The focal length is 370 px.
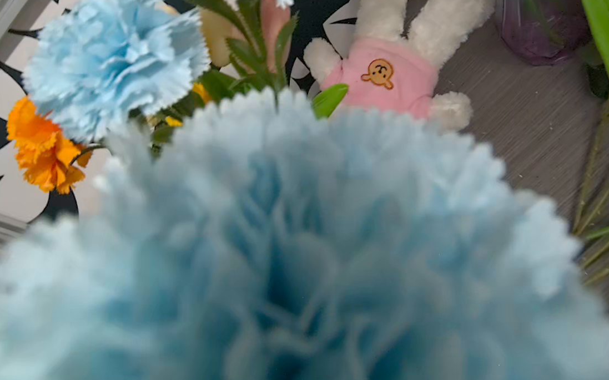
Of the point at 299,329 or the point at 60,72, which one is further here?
the point at 60,72

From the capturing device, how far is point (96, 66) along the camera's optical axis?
12.8 cm

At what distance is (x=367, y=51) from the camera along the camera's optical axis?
447 mm

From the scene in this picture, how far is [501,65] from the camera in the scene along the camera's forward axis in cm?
43.6

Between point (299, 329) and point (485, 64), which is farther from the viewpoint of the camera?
point (485, 64)

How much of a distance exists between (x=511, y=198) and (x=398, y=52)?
1.307ft

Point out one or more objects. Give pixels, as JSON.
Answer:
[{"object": "pale-blue ruffled fabric carnation", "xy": [298, 285]}]

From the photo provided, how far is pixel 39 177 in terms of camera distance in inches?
9.58

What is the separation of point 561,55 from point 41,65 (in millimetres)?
453

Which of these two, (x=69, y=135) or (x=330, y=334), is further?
(x=69, y=135)

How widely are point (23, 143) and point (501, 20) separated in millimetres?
440

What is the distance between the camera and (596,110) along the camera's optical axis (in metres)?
0.361

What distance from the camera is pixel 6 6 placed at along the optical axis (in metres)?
0.385

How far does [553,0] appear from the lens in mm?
337

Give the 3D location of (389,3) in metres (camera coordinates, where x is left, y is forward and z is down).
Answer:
(-0.108, 0.455, -0.224)

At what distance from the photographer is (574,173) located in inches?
13.96

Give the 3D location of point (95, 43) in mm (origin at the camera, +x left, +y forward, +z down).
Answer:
(76, 127, -50)

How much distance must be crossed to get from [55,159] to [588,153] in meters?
0.443
